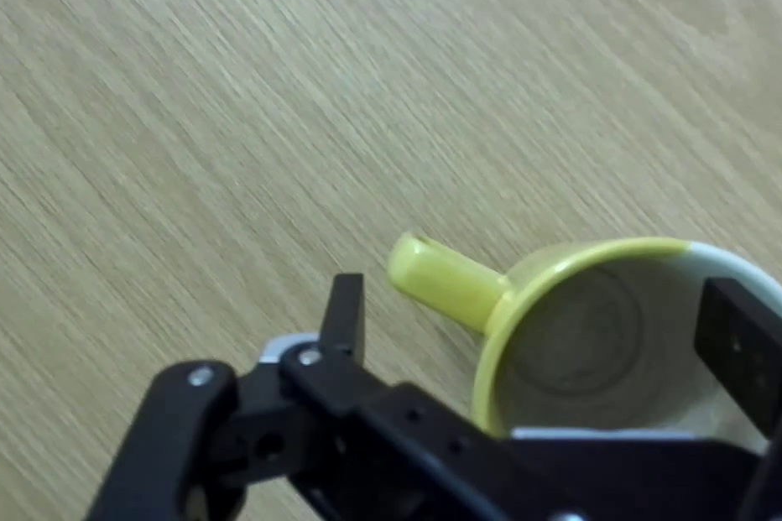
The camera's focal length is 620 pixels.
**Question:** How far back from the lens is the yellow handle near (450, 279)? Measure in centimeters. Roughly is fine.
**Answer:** About 17 centimeters

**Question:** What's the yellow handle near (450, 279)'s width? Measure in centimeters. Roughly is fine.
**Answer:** About 2 centimeters

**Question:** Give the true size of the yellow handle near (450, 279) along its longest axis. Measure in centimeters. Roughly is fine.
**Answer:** About 3 centimeters

